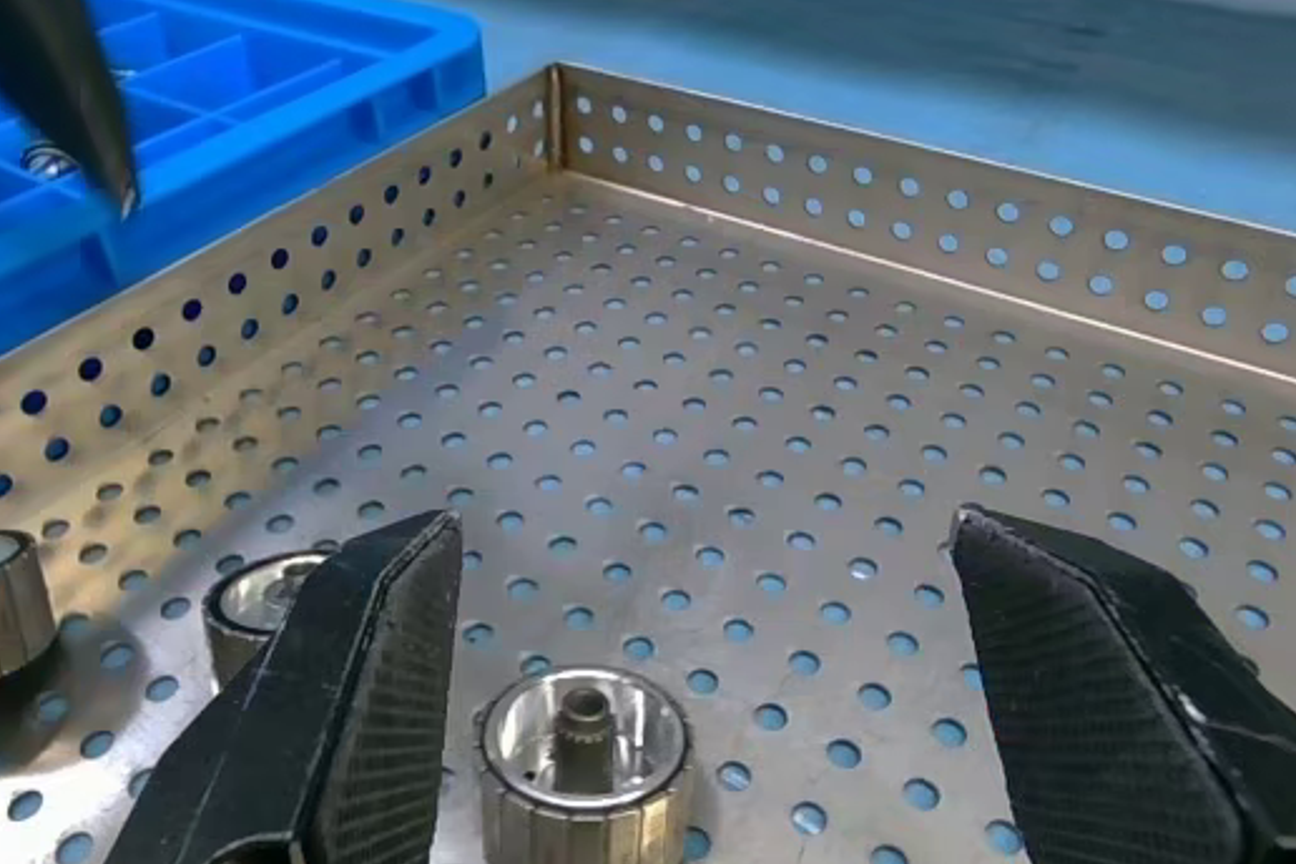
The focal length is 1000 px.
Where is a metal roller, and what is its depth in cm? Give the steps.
Location: (583, 749)
Edges: (480, 791), (689, 791)
Apparent span = 689 - 480 = 209 px
Real span ≈ 3.2 cm
Distance from the camera = focal length × real span / apparent span = 1000 × 3.2 / 209 = 15.3 cm
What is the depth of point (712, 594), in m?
0.208
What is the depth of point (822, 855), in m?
0.165
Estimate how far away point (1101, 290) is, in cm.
27.5
